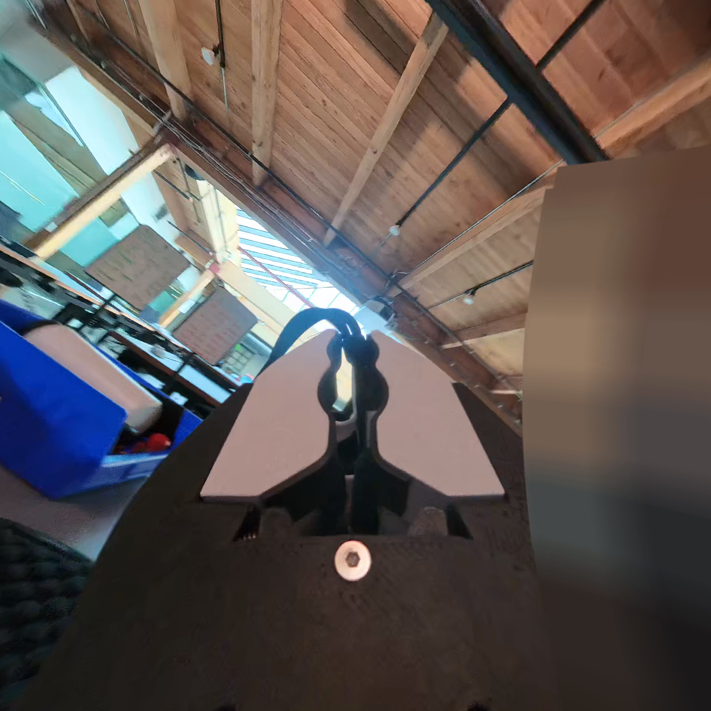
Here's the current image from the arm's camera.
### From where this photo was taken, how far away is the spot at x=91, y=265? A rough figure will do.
Approx. 4 ft.

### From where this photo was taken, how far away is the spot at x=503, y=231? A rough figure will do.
Approx. 10 ft.

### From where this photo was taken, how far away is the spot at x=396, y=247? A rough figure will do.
Approx. 13 ft.

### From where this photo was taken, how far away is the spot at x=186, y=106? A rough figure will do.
Approx. 13 ft.

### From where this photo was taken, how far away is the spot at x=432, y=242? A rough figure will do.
Approx. 12 ft.

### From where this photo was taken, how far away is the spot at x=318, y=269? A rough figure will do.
Approx. 15 ft.

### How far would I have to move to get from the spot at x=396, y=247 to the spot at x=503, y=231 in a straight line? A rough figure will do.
Approx. 5 ft.

